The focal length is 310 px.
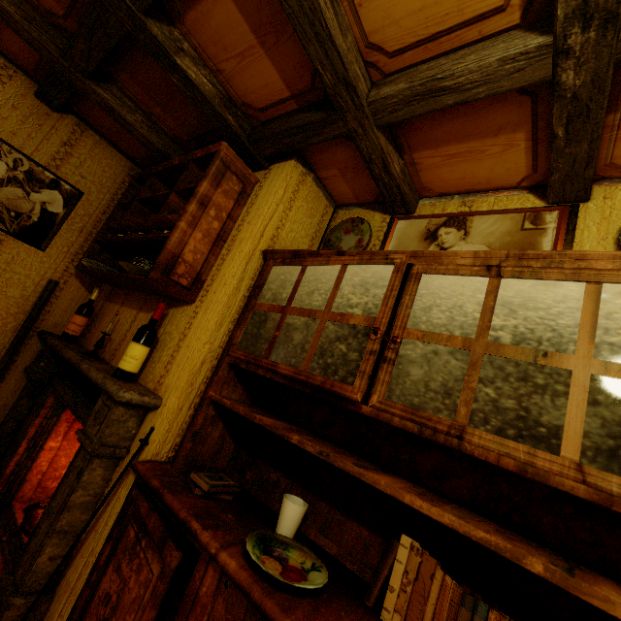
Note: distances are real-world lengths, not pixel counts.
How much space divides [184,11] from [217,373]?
175cm

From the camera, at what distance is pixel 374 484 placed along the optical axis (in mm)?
1002

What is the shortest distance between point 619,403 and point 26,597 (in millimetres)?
2324

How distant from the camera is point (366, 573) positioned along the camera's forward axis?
1.20 meters

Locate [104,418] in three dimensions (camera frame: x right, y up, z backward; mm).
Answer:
(-1006, -528, -1516)

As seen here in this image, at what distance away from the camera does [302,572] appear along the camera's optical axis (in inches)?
41.2

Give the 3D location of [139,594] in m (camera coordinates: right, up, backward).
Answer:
(-0.58, -0.97, -1.06)

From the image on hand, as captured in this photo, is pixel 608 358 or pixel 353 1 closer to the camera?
pixel 608 358

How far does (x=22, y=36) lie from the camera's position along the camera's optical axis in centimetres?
182

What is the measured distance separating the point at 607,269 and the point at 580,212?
2.47ft

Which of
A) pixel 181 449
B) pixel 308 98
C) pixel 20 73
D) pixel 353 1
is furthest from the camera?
pixel 20 73

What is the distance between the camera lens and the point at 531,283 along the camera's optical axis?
1011 mm

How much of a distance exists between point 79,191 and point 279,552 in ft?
9.92

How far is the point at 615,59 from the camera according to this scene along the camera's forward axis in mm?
982

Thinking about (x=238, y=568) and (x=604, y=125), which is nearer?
(x=238, y=568)

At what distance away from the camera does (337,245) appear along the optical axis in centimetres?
222

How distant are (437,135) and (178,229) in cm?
145

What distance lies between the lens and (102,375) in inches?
64.0

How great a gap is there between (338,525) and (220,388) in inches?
33.4

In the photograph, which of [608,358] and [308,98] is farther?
[308,98]

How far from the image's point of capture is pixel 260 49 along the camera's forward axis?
58.9 inches

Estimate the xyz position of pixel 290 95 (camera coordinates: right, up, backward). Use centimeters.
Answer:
(-11, 115, -167)

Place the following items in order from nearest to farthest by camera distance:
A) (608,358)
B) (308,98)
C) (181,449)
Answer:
(608,358) → (181,449) → (308,98)
